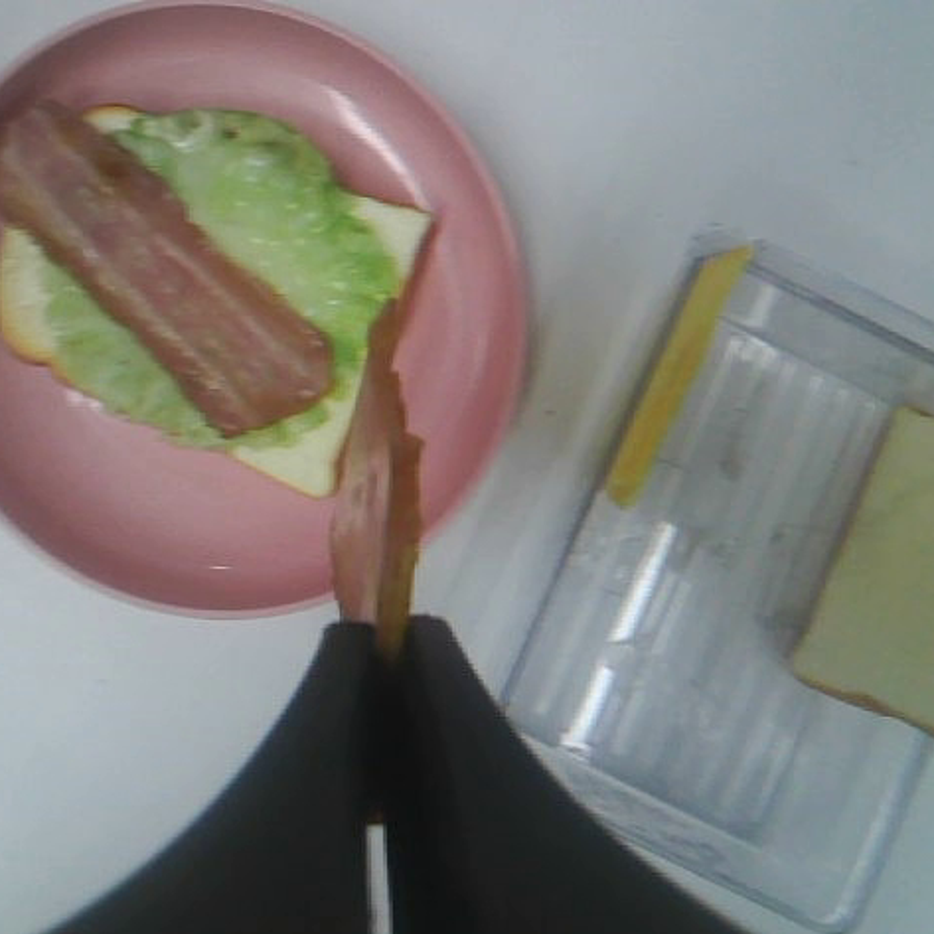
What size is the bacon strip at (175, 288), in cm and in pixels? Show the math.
Actual size ≈ 13.2 cm
Edges: (9, 122), (297, 410)
Size in pixels = √((297 - 9)² + (410 - 122)²) = 407 px
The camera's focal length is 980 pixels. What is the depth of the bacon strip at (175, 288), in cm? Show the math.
Depth = focal length × actual size / size in pixels = 980 × 13.2 / 407 = 31.8 cm
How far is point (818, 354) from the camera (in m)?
0.371
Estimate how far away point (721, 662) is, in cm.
36.8
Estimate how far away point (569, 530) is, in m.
0.364
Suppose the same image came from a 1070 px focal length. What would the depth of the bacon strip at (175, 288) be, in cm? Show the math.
Depth = focal length × actual size / size in pixels = 1070 × 13.2 / 407 = 34.7 cm
